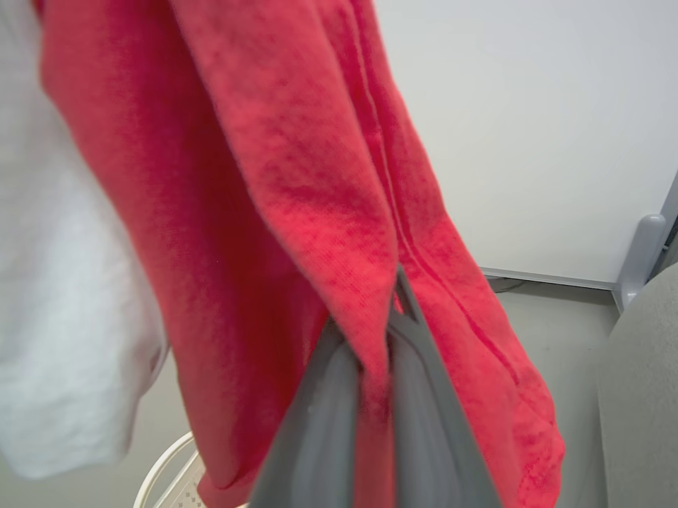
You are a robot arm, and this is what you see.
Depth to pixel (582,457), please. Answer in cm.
46.4 cm

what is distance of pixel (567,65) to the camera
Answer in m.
0.457 m

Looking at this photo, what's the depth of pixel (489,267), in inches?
28.0 in

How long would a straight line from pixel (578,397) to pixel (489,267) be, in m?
0.291 m

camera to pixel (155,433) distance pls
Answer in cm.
62.0 cm

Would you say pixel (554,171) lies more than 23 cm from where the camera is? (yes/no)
yes

